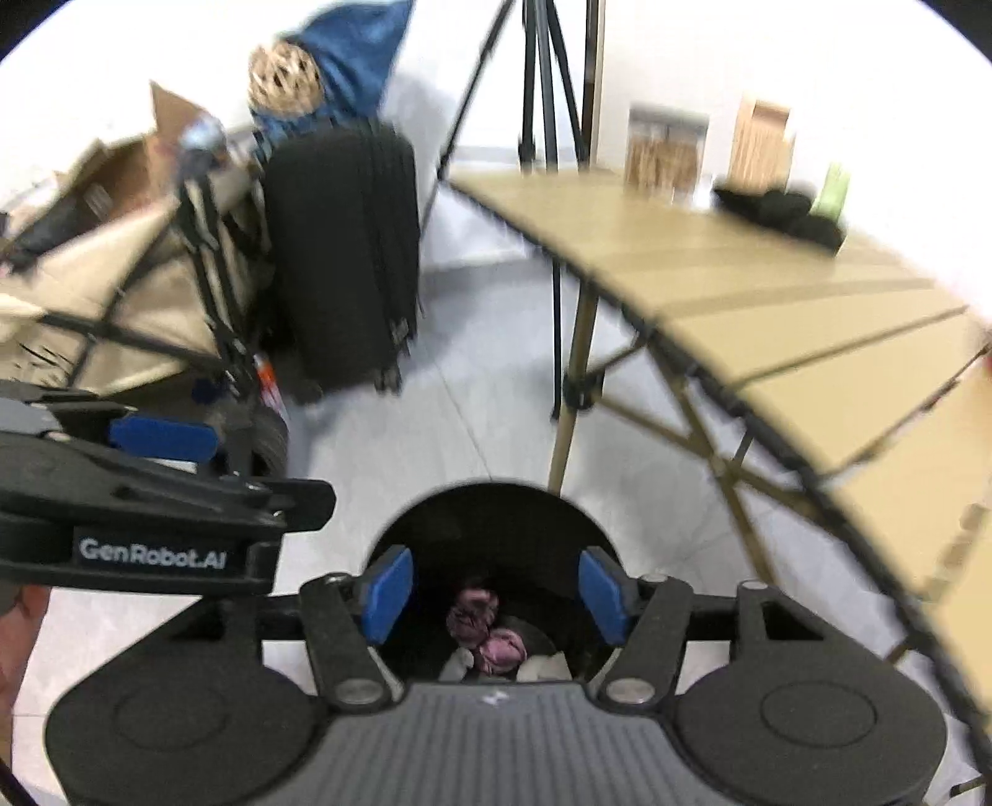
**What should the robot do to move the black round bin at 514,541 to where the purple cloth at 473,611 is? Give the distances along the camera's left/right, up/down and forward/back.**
1.9in to the left, 4.0in down and 2.2in forward

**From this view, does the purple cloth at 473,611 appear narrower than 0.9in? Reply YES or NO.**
NO

